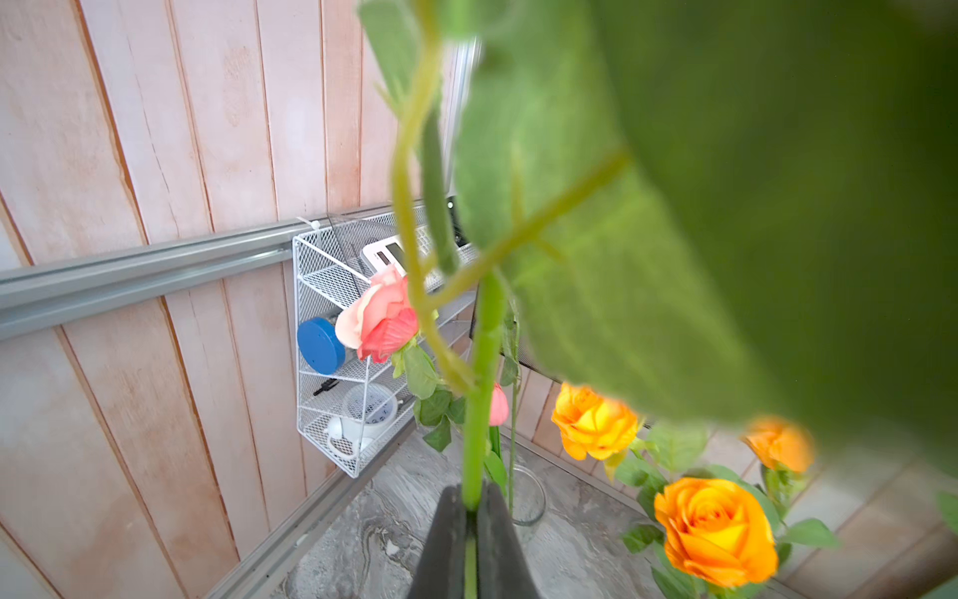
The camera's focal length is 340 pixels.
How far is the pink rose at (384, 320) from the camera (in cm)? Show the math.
Real span ≈ 5.2 cm
Edges: (360, 296), (406, 342)
Span in the image = √((406 − 360)² + (342 − 296)²) = 65 px
Distance = focal length × real span / span in the image = 340 × 5.2 / 65 = 27.2 cm
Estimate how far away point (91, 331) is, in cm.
27.3
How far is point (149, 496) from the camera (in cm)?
36.6
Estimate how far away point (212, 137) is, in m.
0.306
